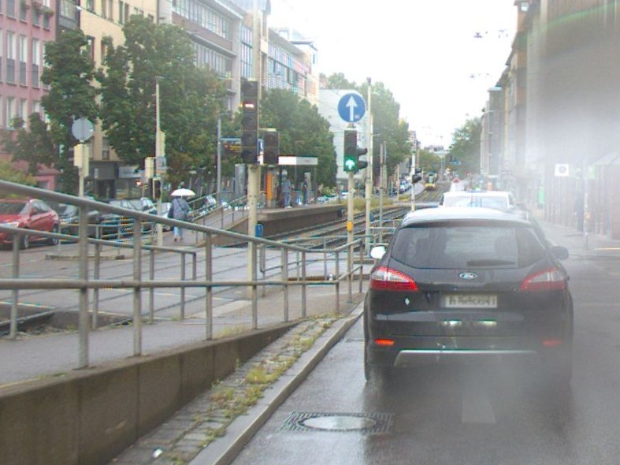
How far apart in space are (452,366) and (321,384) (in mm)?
1272

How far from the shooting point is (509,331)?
9.83 metres

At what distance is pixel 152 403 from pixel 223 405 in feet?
3.78

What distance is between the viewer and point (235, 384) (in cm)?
976

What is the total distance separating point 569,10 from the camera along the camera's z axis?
215 ft

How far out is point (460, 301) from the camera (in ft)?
32.4

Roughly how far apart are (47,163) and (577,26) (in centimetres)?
2572

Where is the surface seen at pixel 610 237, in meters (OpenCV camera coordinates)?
(10.94, 0.20, 45.46)

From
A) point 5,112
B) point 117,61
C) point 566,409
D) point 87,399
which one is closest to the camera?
point 87,399

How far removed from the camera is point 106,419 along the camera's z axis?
7042 millimetres

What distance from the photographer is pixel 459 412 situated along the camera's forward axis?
9.86 metres

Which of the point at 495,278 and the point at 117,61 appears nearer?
the point at 495,278

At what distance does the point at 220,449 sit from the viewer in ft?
25.4

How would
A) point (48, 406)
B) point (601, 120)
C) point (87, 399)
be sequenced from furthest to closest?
point (601, 120) → point (87, 399) → point (48, 406)

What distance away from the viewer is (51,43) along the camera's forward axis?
59050 millimetres

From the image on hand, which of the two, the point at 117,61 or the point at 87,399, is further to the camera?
the point at 117,61

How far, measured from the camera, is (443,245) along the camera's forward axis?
32.8ft

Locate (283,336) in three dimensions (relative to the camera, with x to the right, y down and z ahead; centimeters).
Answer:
(-27, 105, 1373)

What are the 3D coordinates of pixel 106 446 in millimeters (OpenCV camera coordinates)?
(-1085, 1102, 7117)

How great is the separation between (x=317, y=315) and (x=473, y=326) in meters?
7.00

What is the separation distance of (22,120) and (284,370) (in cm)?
5053

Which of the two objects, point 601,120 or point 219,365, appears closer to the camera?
point 219,365

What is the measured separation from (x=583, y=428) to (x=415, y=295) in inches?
64.3
